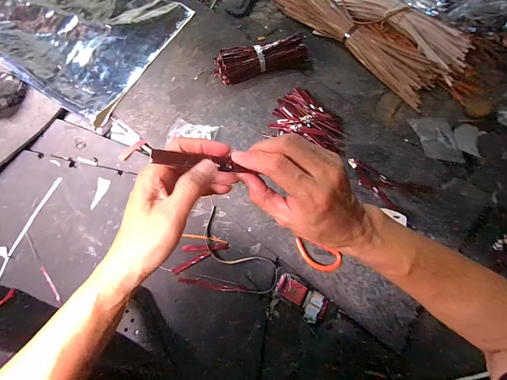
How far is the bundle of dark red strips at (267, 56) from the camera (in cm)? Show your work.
Endpoints: (214, 70), (307, 51)
Actual size ≈ 27.0 cm
Apparent size = √((307 - 214)² + (70 - 51)²) = 95 px
Focal length ≈ 270 px
Depth = focal length · actual size / apparent size = 270 · 27.0 / 95 = 76.7 cm
